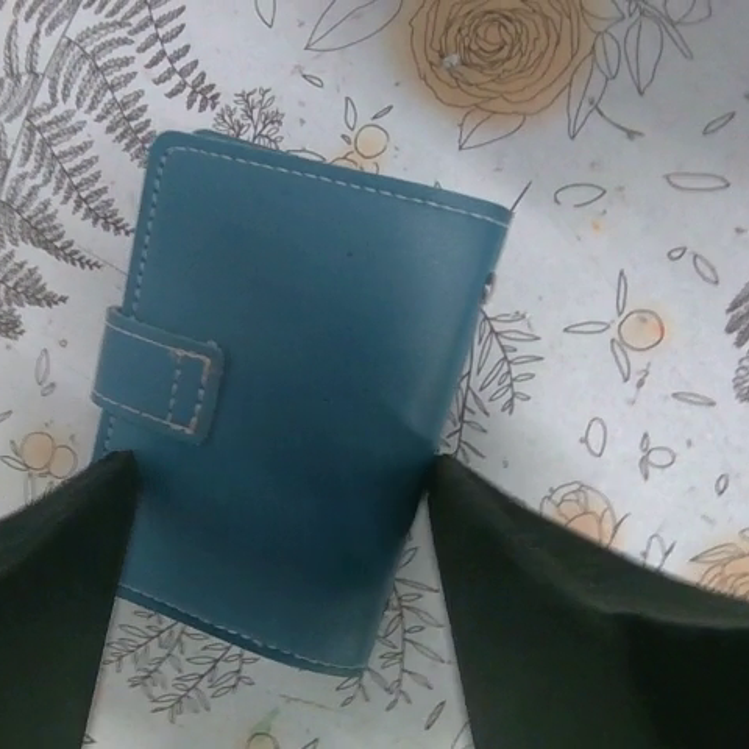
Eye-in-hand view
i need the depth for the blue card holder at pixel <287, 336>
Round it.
I'd estimate 14 centimeters.
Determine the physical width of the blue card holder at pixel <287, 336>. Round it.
7 centimeters
